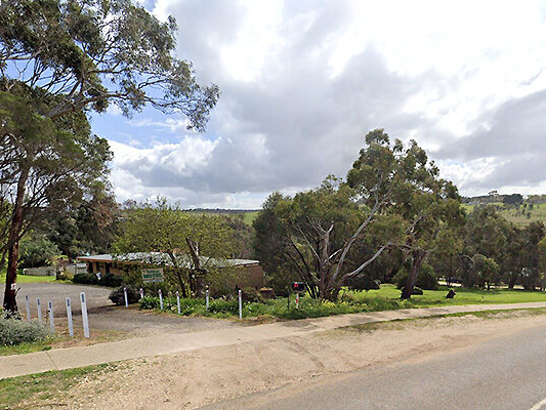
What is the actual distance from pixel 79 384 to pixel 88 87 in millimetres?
11803

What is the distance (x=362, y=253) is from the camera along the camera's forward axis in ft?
116

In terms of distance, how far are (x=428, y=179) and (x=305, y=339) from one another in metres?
15.8

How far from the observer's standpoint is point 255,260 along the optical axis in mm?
34404

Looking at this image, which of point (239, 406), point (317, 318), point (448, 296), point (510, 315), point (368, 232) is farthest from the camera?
point (448, 296)

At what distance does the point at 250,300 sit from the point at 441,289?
3450cm

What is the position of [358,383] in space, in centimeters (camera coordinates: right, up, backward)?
(159, -335, -711)

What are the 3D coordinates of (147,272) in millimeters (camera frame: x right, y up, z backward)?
(-5874, -3132, -17727)

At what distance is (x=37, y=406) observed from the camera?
5726 mm

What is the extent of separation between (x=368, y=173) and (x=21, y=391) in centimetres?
1766

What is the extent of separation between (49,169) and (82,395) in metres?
8.61

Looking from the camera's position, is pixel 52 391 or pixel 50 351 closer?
pixel 52 391

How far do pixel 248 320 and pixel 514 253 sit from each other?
175 ft

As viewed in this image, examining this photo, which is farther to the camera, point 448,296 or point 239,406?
point 448,296

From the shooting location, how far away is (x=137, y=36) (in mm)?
13245

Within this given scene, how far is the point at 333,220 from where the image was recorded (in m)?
18.9

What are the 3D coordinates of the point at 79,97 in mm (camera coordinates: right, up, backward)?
(-7413, 4098, -14554)

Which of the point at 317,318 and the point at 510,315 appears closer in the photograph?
the point at 317,318

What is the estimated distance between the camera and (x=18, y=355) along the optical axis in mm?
8384

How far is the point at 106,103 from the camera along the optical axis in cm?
1654

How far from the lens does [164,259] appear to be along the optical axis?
1956cm

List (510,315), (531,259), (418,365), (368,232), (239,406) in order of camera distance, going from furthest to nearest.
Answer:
(531,259), (368,232), (510,315), (418,365), (239,406)

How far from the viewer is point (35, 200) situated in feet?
47.6
